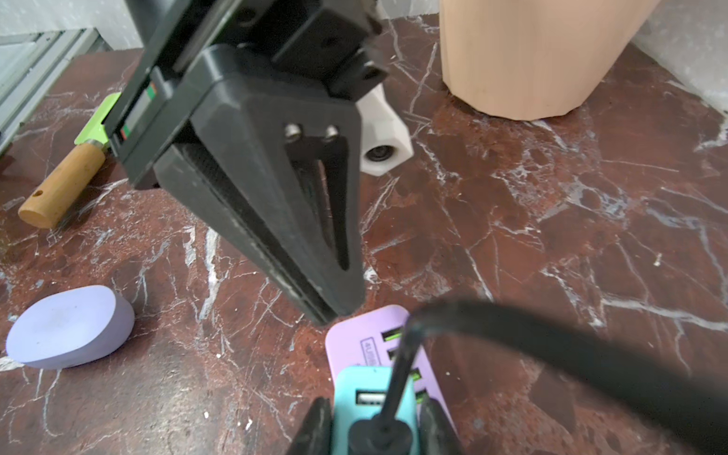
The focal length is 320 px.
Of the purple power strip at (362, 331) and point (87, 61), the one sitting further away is point (87, 61).
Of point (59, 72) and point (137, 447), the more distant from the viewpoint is point (59, 72).
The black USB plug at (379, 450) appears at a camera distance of 70 millimeters.
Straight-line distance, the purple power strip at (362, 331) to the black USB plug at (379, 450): 101 millimeters.
